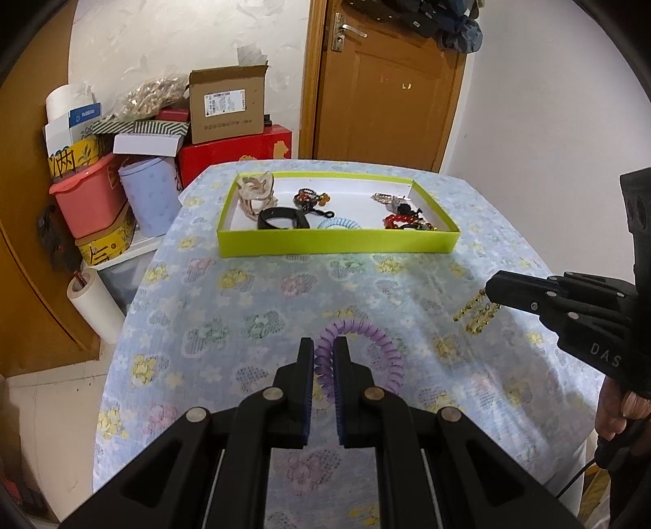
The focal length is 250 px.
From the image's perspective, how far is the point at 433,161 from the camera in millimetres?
1270

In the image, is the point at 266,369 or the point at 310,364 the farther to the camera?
the point at 266,369

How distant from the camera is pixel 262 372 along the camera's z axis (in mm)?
166

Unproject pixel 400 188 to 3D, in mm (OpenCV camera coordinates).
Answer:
(126, -147, 373)

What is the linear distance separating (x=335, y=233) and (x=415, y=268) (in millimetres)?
96

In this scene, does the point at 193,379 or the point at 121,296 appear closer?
the point at 193,379

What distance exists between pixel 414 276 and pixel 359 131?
976 millimetres

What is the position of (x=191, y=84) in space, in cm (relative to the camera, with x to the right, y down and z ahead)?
(-38.1, -57.2, 48.9)

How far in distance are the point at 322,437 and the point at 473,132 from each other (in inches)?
62.97

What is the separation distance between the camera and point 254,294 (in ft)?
0.71

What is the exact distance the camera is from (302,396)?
0.256 feet

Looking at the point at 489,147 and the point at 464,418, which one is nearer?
the point at 464,418

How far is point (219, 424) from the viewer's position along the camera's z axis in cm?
6.7

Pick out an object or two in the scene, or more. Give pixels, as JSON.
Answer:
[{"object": "blue coil hair tie", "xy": [341, 222]}, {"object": "black band", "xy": [281, 219]}, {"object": "purple coil hair tie", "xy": [376, 342]}]

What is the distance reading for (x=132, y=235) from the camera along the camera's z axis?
655 millimetres

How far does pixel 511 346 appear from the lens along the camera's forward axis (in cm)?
19.2

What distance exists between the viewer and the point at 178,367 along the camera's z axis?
6.20 inches

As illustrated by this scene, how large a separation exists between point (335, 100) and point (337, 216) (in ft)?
2.69
